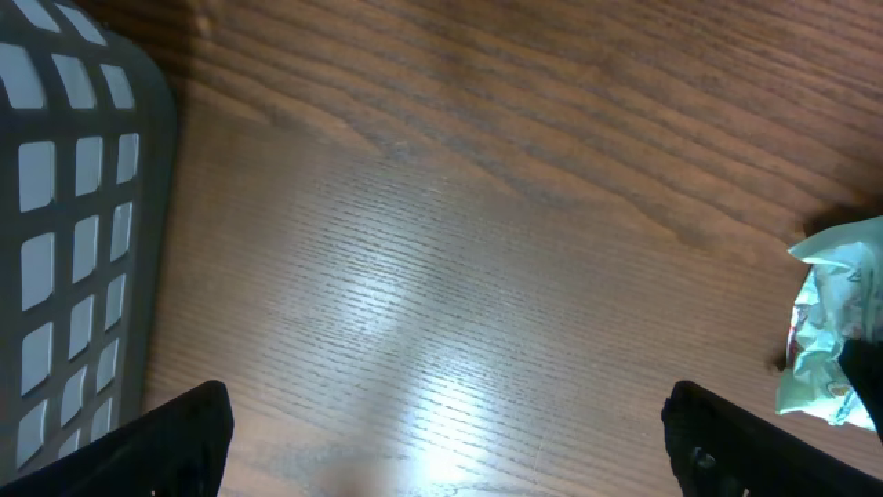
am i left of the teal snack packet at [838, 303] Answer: Yes.
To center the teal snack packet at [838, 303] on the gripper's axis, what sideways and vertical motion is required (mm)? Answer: Right 198 mm, then down 50 mm.
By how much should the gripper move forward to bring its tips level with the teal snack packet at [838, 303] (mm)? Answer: 118 mm.
